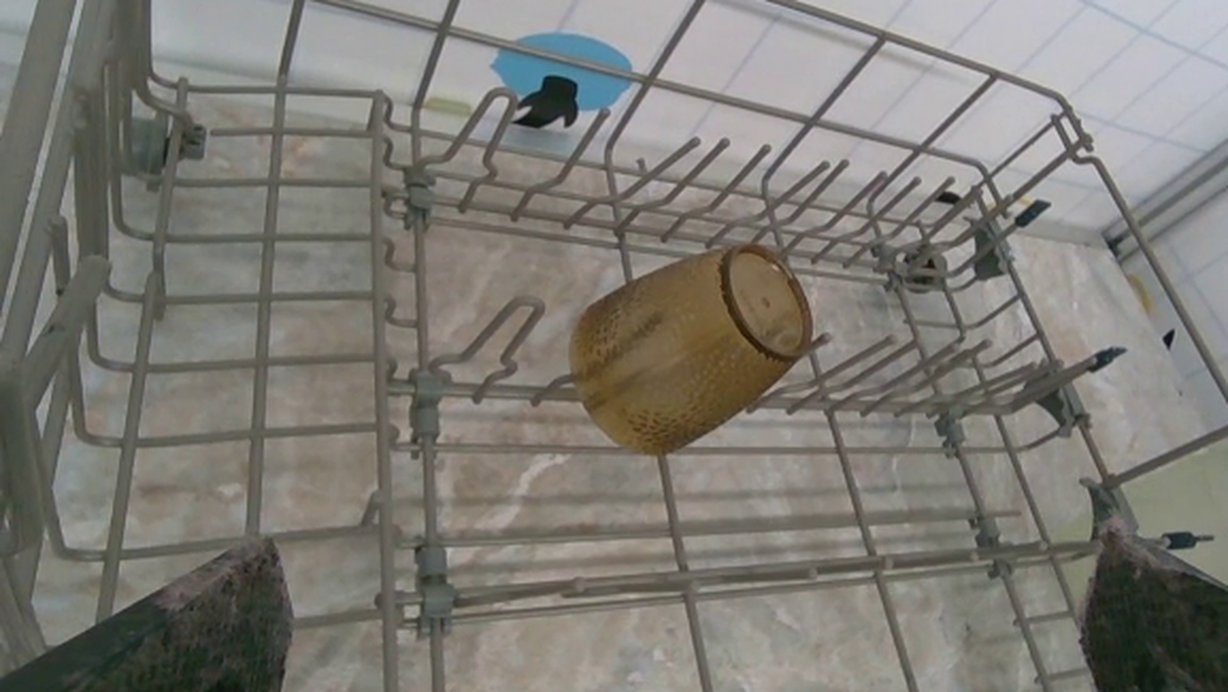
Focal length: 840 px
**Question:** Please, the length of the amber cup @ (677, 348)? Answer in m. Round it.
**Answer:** Roughly 0.10 m at its longest.

